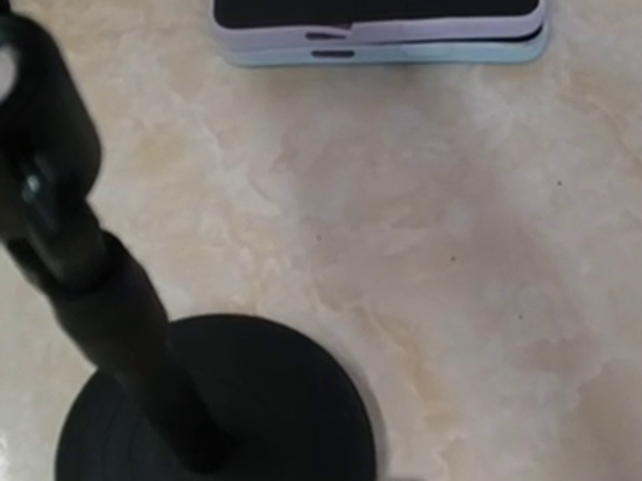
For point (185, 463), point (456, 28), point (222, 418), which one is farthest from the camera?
point (456, 28)

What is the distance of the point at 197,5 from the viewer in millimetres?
419

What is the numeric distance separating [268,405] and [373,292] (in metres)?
0.063

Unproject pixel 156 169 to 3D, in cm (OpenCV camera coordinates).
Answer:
(-7.1, -3.0, 37.0)

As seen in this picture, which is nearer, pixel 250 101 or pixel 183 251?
pixel 183 251

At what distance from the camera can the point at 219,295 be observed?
338 mm

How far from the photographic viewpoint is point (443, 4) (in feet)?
1.226

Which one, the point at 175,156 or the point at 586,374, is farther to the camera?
the point at 175,156

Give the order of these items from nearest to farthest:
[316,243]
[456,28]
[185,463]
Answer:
[185,463], [316,243], [456,28]

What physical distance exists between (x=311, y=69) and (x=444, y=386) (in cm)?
16.1

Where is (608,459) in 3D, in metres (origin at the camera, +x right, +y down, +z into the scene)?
(0.101, 0.078, 0.293)

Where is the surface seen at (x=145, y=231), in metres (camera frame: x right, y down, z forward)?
(-0.072, -0.004, 0.355)

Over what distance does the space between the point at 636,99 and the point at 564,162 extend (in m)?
0.051

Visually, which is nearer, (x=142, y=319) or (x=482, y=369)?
(x=142, y=319)

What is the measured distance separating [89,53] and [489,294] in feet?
0.727

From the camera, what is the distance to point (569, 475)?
0.292 meters

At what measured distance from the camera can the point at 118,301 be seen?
17.3 centimetres

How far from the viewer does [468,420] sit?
30.5 cm

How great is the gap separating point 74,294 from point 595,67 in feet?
0.959

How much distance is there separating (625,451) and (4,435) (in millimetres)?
228

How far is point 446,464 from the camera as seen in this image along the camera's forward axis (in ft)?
0.976

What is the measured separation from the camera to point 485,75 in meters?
0.384

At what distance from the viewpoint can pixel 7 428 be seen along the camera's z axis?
0.315 metres
